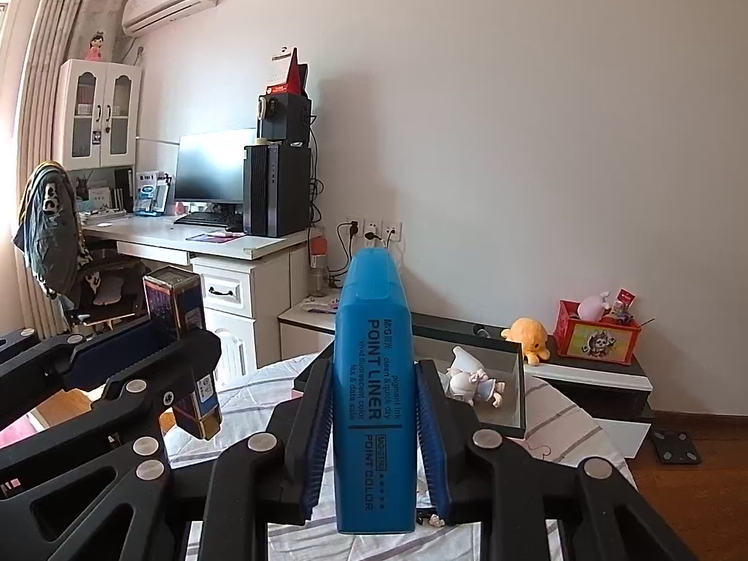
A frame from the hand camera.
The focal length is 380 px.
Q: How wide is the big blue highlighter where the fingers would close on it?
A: 2.4 centimeters.
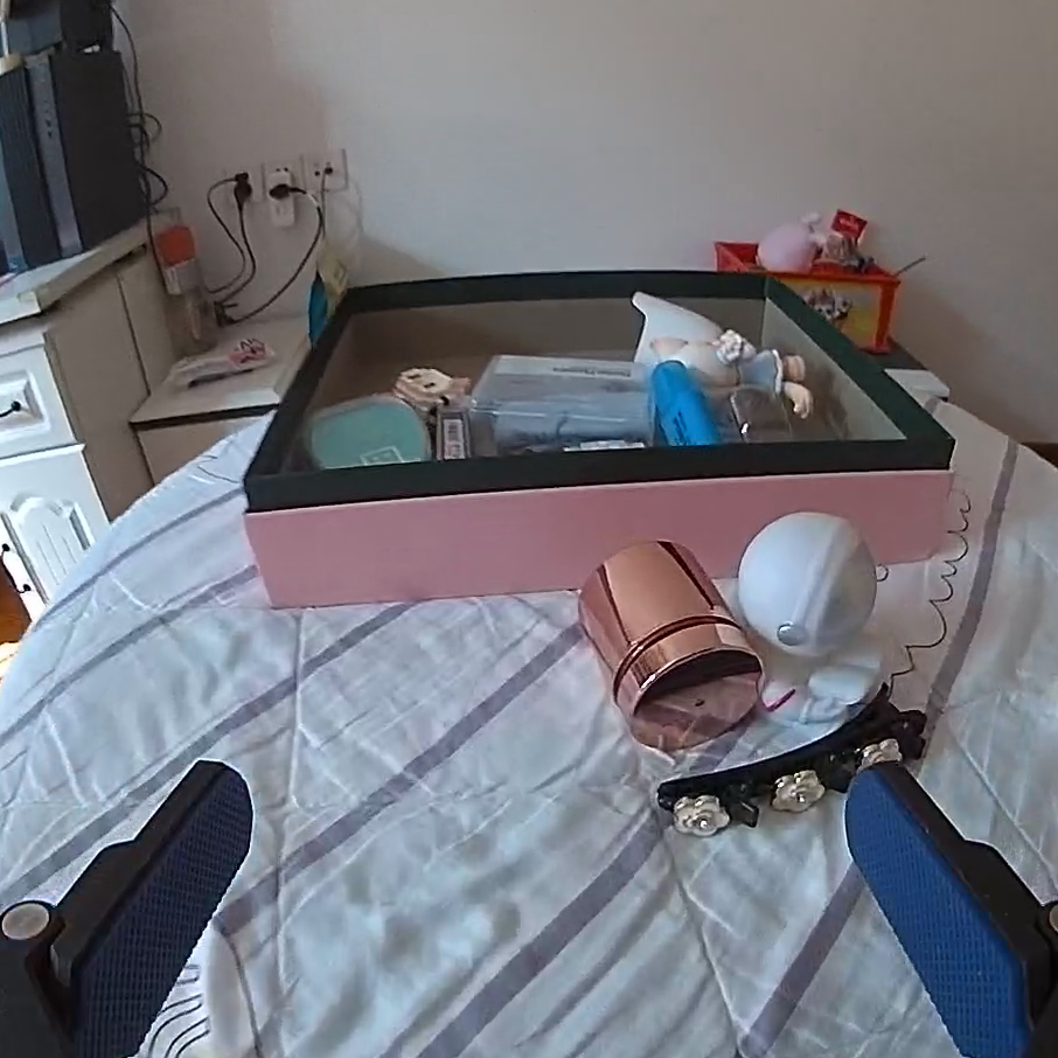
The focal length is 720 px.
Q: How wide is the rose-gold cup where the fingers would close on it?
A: 4.1 centimeters.
